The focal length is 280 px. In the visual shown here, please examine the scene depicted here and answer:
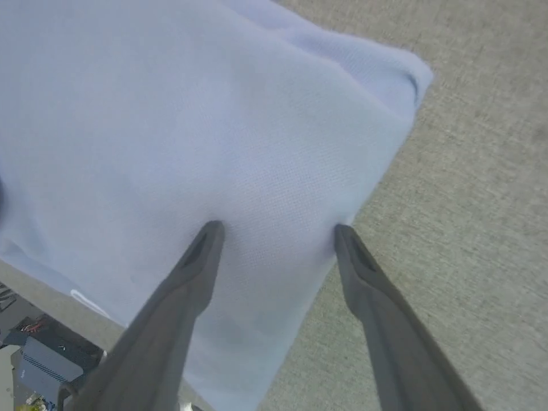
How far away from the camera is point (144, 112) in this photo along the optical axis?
0.124 m

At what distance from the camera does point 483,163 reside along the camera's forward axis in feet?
0.333

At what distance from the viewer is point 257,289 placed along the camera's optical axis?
128 millimetres

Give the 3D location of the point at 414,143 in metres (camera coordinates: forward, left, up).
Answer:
(0.106, -0.053, 0.023)

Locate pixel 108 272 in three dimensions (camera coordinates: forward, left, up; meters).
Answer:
(0.146, 0.088, -0.036)

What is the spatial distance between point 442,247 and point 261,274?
2.91 inches

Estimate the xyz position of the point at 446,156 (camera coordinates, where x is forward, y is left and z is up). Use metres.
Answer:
(0.104, -0.063, 0.018)

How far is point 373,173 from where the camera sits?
0.354 feet

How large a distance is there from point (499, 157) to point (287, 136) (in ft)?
0.251

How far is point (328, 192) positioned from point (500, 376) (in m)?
0.104

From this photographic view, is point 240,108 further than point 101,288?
No

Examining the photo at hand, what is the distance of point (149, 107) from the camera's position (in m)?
0.123

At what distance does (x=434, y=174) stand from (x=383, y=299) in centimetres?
5.7

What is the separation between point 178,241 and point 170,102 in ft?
0.205

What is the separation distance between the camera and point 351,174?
0.108 m

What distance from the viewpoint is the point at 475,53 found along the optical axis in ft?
0.322

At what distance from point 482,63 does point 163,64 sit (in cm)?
12.2

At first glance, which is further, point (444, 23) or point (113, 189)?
point (113, 189)

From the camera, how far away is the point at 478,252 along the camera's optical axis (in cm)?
10.7

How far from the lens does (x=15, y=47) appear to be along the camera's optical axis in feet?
0.416

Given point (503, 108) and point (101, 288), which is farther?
point (101, 288)
